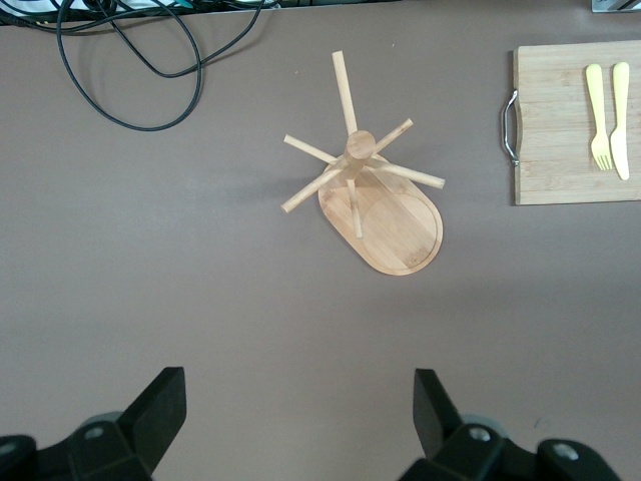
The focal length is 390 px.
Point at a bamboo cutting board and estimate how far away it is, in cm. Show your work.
Position in the image: (557, 172)
Edge pixels: (577, 45), (578, 202)
Span in the image = sqrt((578 - 577)^2 + (202 - 45)^2) = 157 px
Actual span: about 23.6 cm
Depth = focal length * actual span / span in the image = 390 * 23.6 / 157 = 58.6 cm
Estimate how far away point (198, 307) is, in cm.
62.6
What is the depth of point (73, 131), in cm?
60.9
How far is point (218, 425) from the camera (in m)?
0.64
